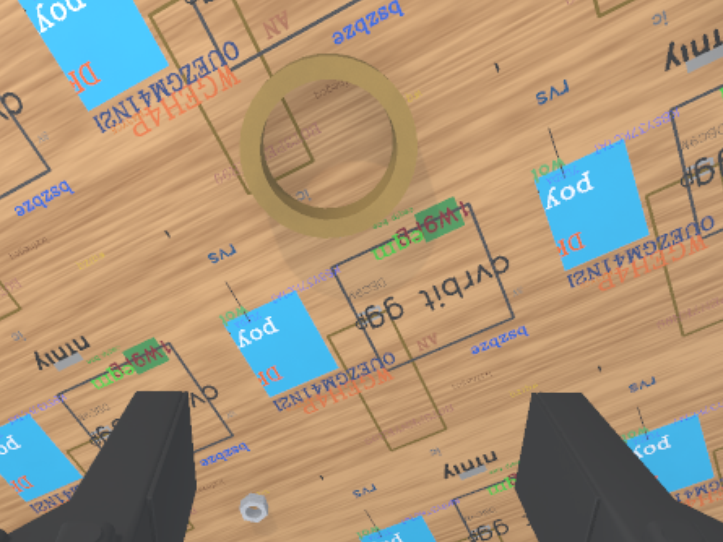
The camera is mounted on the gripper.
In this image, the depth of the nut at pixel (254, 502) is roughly 46 cm.
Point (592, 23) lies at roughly 37 cm from the camera.
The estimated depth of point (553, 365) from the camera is 45 cm.
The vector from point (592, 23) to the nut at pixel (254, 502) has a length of 38 cm.
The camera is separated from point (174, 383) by 43 cm.
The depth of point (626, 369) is 45 cm.
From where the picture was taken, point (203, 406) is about 44 cm away.
